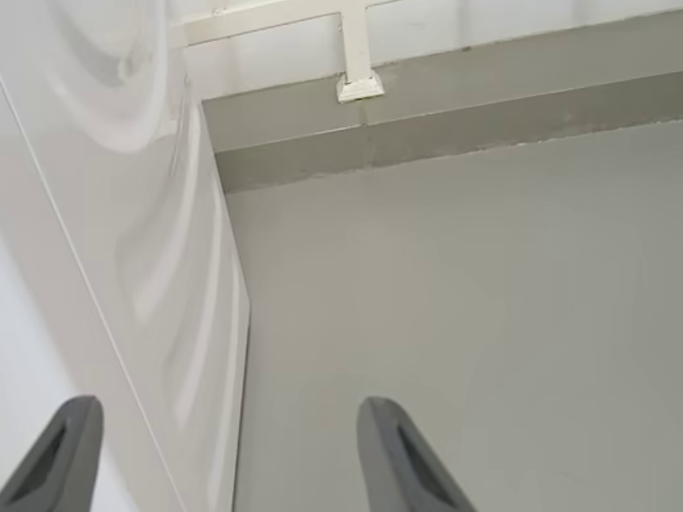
**Question:** The point at [164, 202] — depth? No need to be exact.
**Answer:** ~47 cm

**Question:** Given the point at [323, 91] and the point at [96, 322], return the one closer to the camera.
**Answer:** the point at [96, 322]

**Question:** From the camera's point of view, is the point at [285, 361] or the point at [172, 494] farther away?
**Answer:** the point at [285, 361]

**Question:** The point at [560, 179] and the point at [641, 449]: which of them is farther from the lens?
**Answer:** the point at [560, 179]

**Question:** The point at [641, 449] and the point at [96, 322]: distance? No need to be exact.
**Answer:** ~48 cm

**Question:** Quick check: how far is the point at [323, 91] from the point at [560, 179]? No need to be exact.
**Answer:** ~44 cm

**Question:** Kindly provide the distance between the point at [164, 202] and the point at [285, 361]. No need to be exact.
**Answer:** ~30 cm

